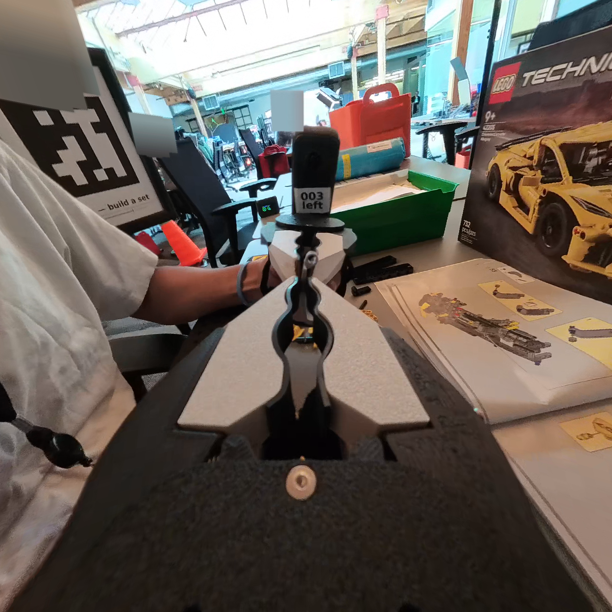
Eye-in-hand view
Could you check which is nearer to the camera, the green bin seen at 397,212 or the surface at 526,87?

surface at 526,87

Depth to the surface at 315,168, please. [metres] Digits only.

0.252

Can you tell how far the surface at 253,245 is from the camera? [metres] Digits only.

0.710

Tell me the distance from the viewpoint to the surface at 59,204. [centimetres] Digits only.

32.0

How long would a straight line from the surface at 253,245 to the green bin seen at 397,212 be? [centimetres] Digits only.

38.9

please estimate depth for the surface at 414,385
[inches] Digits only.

2.9

